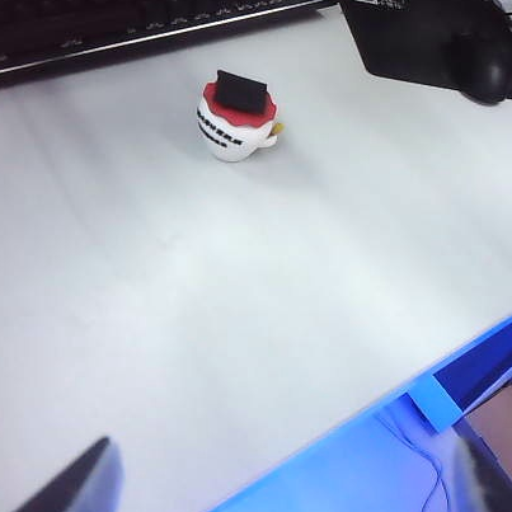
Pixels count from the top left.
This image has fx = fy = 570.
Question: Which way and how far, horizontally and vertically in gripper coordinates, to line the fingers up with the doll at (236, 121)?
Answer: 6.3 centimeters to the left; 5.2 centimeters down

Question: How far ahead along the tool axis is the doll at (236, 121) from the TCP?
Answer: 30.3 centimeters

